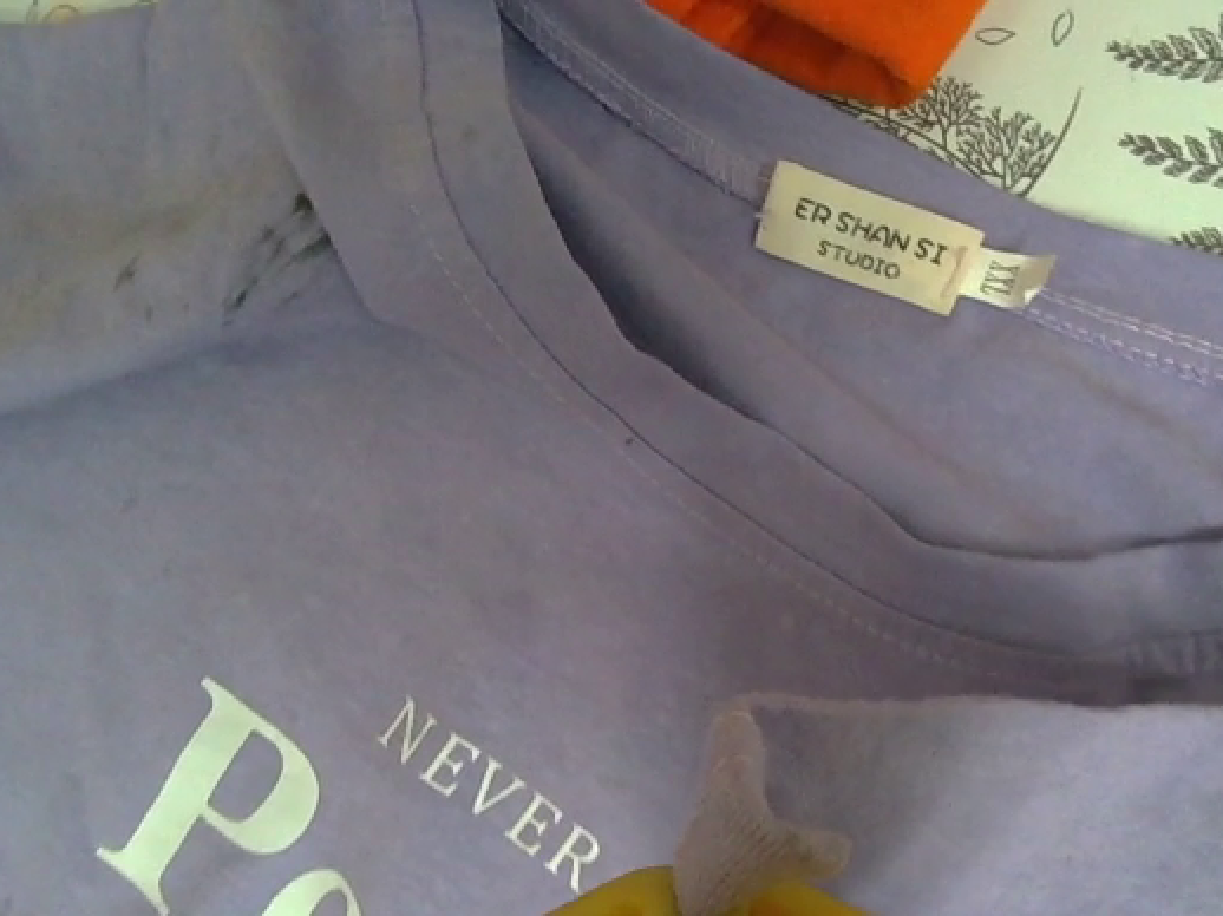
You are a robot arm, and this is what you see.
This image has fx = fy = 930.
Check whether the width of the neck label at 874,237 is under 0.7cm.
No
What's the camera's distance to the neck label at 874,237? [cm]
The depth is 18cm.
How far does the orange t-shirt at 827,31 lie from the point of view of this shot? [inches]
Looks like 6in.
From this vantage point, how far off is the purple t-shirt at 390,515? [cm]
Close to 19cm.
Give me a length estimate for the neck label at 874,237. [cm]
It's about 5cm long.
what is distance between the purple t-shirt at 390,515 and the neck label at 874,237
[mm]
Roughly 111mm.
